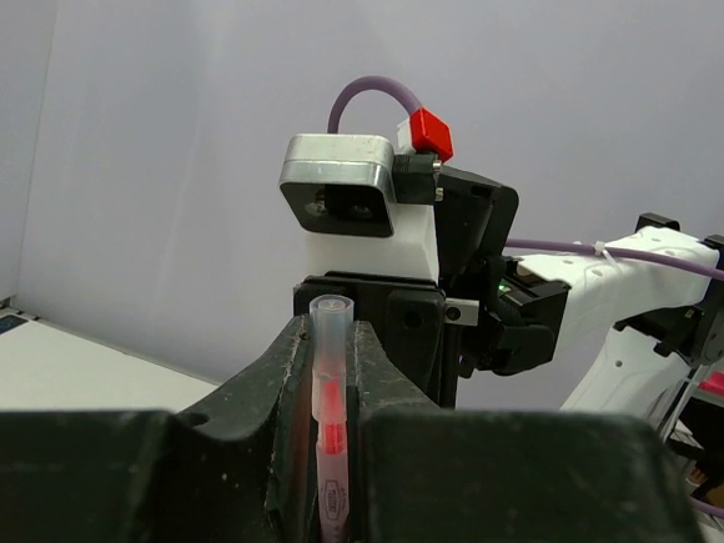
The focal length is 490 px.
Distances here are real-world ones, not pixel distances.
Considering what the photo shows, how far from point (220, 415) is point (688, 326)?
18.68 inches

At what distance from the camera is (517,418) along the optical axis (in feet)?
0.11

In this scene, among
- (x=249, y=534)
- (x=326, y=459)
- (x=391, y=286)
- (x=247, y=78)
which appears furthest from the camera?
(x=247, y=78)

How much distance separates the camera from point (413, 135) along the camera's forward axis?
196 millimetres

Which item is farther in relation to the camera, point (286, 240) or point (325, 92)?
point (286, 240)

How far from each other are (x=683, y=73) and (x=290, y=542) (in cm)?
75.3

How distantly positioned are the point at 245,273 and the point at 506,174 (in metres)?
0.42

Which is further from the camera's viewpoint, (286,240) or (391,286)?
(286,240)

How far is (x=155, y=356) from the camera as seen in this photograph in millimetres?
811

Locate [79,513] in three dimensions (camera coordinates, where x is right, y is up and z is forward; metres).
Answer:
(-0.018, -0.015, 0.030)

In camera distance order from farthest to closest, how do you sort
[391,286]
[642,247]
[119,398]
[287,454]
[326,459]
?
[119,398] → [642,247] → [391,286] → [326,459] → [287,454]

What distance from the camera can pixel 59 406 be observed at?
59.5cm

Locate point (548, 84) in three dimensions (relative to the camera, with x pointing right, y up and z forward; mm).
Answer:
(247, 248, 654)

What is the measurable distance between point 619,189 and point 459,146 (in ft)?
0.74

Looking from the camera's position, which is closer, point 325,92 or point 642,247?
point 642,247

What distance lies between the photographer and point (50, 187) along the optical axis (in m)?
0.76

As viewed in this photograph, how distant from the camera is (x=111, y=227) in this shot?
767 mm

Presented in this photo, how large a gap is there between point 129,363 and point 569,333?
2.069 ft

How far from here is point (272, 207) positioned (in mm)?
738

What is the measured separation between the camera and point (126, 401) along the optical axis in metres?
0.65

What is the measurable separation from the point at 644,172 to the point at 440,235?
0.54 m

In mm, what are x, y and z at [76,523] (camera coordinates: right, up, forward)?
(-18, -15, 29)

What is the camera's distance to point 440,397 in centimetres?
21.8
